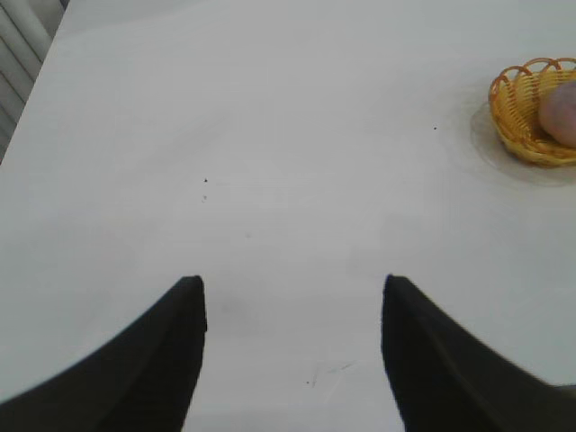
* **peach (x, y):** [562, 113]
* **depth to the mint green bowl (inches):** not visible
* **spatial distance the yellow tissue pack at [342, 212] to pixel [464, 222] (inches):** no yellow tissue pack in view
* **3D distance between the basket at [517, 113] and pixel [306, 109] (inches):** 8
